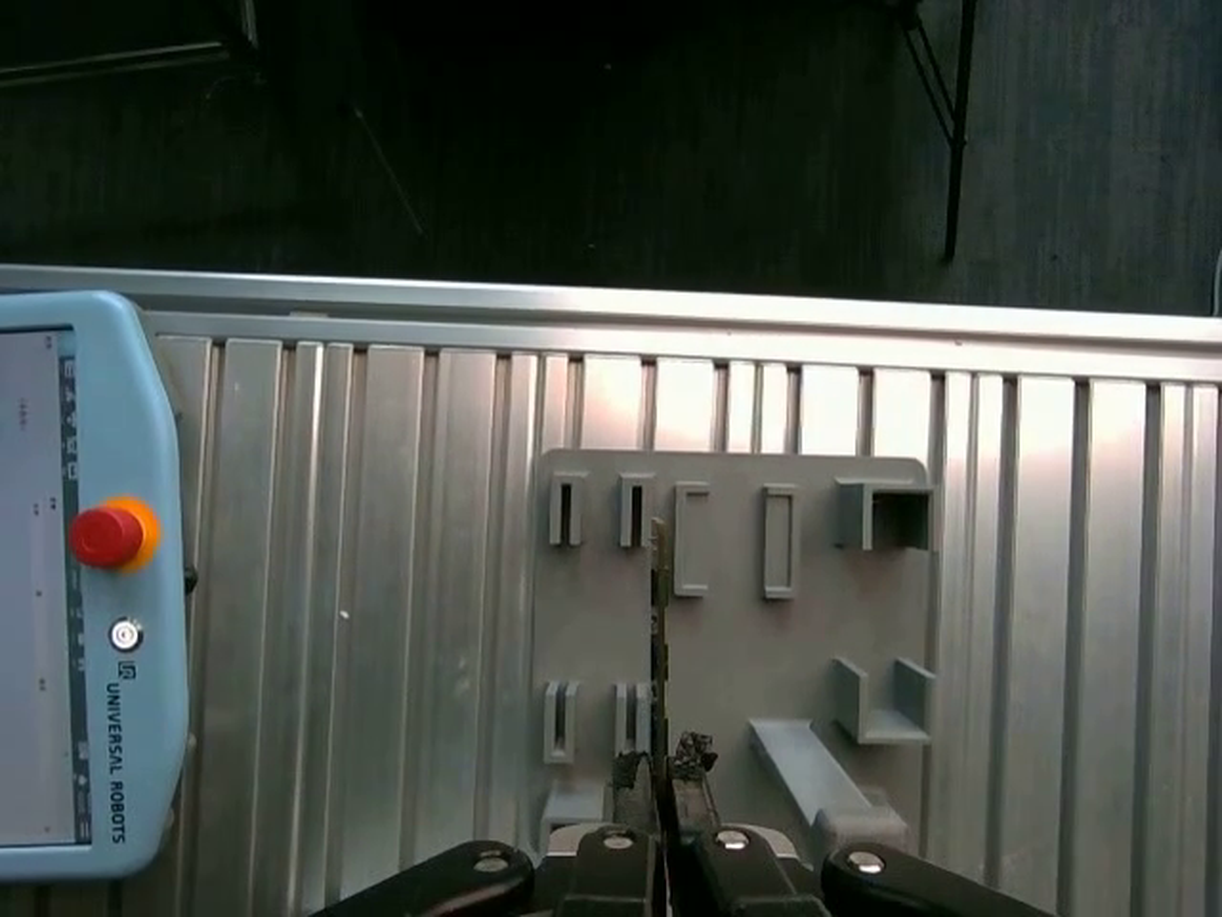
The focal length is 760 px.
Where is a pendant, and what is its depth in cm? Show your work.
Location: (60, 572)
Endpoints: (96, 293), (96, 877)
Span in the image = 877 - 293 = 584 px
Real span ≈ 28.9 cm
Depth = focal length × real span / span in the image = 760 × 28.9 / 584 = 37.6 cm
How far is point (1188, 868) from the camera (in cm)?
40.3
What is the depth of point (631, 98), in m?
1.234
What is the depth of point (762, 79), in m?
1.234
